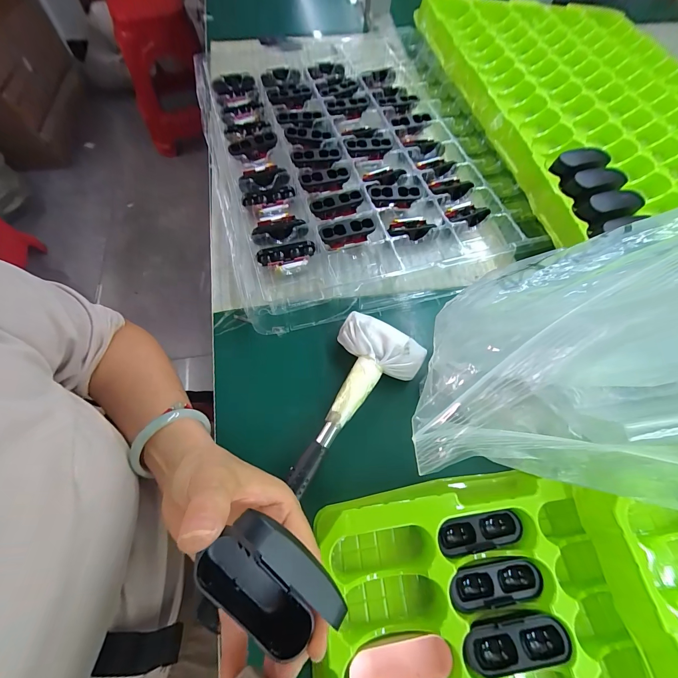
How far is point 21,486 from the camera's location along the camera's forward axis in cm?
16.0

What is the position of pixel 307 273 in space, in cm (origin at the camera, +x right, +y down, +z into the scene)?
(-3.3, -7.1, 34.0)

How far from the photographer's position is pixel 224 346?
31.4 cm

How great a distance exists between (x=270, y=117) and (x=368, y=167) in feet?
0.503

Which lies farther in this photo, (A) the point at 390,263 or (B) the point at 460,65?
(B) the point at 460,65

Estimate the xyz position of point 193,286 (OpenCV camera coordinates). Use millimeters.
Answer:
(-599, -216, 1306)

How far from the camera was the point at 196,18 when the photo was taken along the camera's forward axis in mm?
1506

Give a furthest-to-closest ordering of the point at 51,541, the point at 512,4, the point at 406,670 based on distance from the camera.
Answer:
the point at 512,4
the point at 406,670
the point at 51,541

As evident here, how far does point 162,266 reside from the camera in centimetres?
132.0

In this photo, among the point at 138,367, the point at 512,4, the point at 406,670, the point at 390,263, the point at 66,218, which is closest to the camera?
the point at 406,670

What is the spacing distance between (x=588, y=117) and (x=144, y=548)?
26.98 inches

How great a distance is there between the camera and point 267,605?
6.24 inches

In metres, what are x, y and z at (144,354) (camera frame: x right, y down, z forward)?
(-0.194, 0.015, 0.316)

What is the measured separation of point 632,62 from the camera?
0.506 meters

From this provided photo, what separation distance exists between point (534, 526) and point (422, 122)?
47.1 centimetres

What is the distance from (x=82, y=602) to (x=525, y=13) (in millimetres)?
900

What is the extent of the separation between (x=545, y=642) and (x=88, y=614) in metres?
0.295

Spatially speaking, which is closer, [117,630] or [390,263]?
[117,630]

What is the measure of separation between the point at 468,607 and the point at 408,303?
0.247 meters

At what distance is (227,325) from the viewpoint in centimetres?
31.9

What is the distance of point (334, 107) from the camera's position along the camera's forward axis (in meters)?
0.435

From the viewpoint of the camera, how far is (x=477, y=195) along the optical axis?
1.223 ft

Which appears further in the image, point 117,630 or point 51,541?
point 117,630
